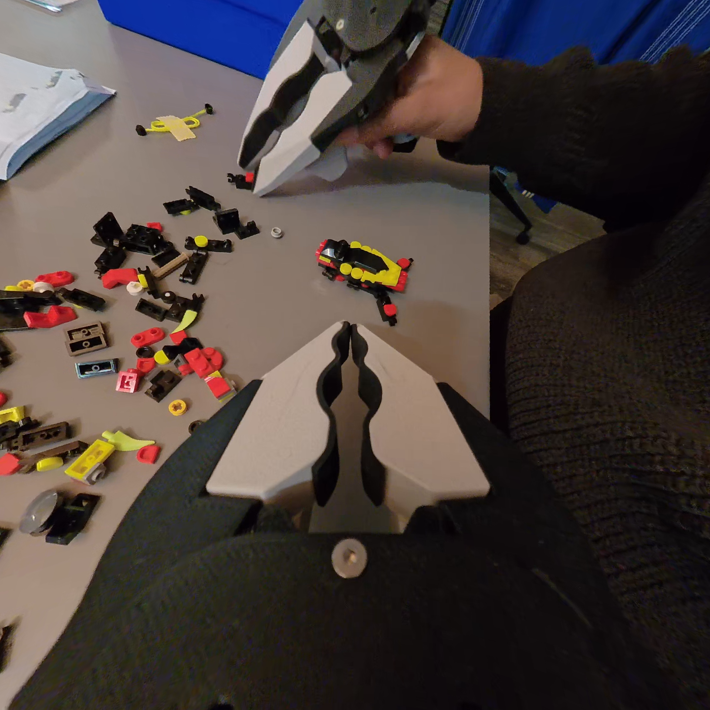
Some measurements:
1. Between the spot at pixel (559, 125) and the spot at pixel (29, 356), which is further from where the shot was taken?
The spot at pixel (559, 125), by depth.
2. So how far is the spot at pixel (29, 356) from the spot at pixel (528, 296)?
~31.3 cm
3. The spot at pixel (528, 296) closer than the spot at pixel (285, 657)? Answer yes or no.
No
